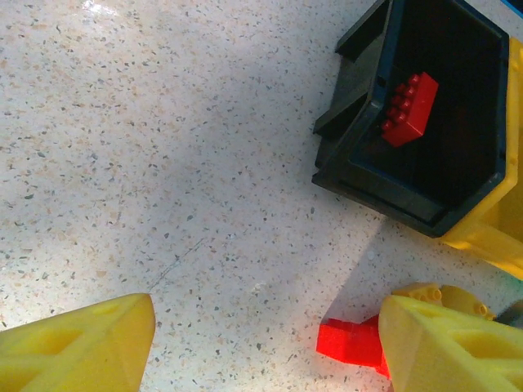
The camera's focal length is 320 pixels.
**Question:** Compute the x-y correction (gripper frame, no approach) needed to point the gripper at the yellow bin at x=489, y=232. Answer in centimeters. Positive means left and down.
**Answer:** -18.0, 6.9

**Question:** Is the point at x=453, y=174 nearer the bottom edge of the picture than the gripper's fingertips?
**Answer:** no

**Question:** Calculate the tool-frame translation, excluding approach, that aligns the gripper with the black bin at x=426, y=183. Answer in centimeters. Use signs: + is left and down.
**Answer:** -13.9, 4.3

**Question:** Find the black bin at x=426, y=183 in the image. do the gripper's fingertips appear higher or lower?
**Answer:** lower

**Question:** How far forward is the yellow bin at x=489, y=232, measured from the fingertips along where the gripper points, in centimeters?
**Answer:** 14.9

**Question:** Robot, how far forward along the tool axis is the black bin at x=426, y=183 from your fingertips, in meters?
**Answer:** 0.186

